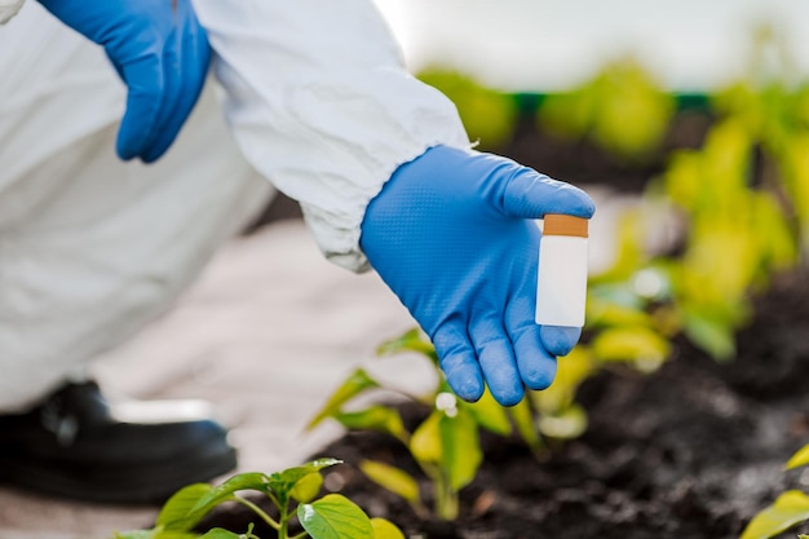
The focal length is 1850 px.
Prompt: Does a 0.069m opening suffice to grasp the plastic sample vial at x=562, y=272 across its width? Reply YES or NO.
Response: YES.

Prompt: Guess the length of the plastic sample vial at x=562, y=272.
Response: 0.066m.

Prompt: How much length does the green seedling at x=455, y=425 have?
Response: 0.194m.

